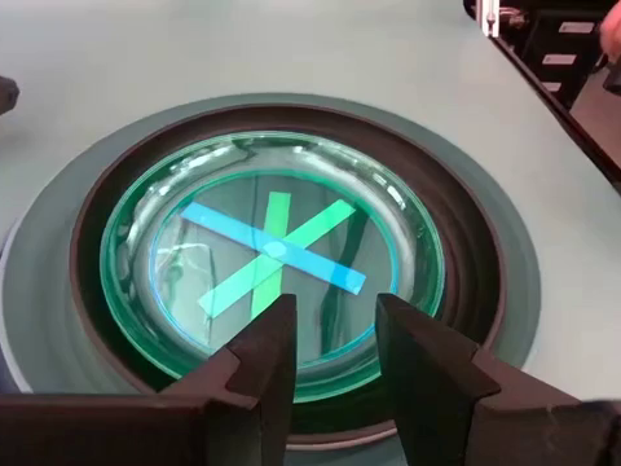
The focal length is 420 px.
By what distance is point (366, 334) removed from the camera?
176mm

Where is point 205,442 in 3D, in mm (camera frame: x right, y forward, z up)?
(-9, 35, -18)

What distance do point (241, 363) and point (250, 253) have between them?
0.448ft

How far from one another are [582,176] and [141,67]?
0.387 metres

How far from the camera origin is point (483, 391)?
6.0cm

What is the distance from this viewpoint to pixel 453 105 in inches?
14.76

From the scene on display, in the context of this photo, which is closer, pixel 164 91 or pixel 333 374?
pixel 333 374

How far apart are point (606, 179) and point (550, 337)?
0.536 feet

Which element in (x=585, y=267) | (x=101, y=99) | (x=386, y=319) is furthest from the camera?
(x=101, y=99)

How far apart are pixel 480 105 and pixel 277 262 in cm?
27.5

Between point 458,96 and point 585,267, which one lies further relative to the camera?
point 458,96

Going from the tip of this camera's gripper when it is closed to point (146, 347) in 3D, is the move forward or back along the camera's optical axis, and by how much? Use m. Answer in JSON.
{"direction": "forward", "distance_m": 0.046}

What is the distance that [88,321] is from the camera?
150mm

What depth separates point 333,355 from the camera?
0.167 m

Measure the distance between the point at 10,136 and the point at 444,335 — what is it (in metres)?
0.354

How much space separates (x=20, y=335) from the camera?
155mm

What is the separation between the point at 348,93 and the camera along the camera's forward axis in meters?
0.377

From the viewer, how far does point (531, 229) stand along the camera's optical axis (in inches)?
10.73

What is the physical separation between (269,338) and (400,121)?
22.8 cm

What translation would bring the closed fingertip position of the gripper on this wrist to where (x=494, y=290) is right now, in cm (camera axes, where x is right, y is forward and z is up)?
(7.3, 7.3, -0.5)

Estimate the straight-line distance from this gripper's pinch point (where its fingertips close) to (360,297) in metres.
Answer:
0.083

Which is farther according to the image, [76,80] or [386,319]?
[76,80]

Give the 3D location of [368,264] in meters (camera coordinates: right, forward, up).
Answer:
(0.027, 0.203, -0.015)

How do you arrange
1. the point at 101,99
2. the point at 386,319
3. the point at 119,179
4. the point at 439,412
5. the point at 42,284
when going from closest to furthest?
the point at 439,412, the point at 386,319, the point at 42,284, the point at 119,179, the point at 101,99

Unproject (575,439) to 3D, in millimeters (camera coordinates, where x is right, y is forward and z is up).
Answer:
(26, 41, -20)

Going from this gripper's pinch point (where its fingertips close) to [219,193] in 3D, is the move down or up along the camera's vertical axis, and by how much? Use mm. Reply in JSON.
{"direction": "up", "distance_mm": 41}

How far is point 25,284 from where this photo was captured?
17.1 cm
